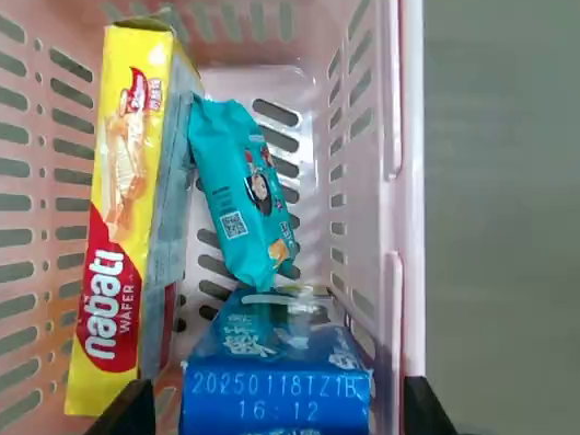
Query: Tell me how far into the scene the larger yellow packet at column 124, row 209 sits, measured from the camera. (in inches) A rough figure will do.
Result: 8
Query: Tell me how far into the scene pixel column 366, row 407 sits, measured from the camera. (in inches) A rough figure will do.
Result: 5
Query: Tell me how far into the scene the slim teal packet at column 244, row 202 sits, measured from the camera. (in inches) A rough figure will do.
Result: 10
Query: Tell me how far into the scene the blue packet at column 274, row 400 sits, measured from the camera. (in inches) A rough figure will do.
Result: 5
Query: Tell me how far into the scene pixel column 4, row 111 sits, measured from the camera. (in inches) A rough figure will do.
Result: 8
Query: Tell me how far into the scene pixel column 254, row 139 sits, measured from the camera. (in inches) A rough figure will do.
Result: 11
